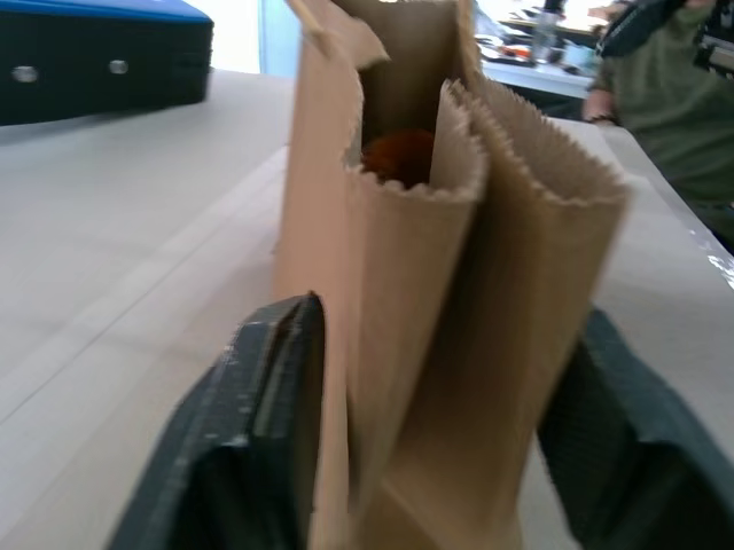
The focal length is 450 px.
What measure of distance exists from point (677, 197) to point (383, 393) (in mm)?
516

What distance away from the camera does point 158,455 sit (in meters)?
0.062

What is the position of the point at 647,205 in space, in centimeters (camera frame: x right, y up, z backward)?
(26.9, 7.0, -43.7)

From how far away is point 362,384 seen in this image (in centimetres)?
7.0

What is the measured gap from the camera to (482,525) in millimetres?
77

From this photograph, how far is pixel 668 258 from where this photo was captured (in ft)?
1.144

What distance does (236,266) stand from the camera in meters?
0.281

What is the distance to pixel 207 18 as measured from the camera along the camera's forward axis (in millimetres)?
517

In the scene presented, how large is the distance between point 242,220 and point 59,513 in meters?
0.219

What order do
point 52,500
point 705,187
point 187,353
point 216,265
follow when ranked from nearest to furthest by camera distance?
point 52,500, point 187,353, point 216,265, point 705,187

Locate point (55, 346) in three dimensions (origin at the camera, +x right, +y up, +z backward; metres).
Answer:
(-0.146, -0.032, -0.210)

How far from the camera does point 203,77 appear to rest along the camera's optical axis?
55.2cm

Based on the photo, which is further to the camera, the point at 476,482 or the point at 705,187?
the point at 705,187

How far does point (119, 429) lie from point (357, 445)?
5.67 inches

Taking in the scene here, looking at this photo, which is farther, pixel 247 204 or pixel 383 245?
pixel 247 204

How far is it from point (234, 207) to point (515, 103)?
295mm

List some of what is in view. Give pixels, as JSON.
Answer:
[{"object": "brown-orange plush toy", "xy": [398, 154]}]

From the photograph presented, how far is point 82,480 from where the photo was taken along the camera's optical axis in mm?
159
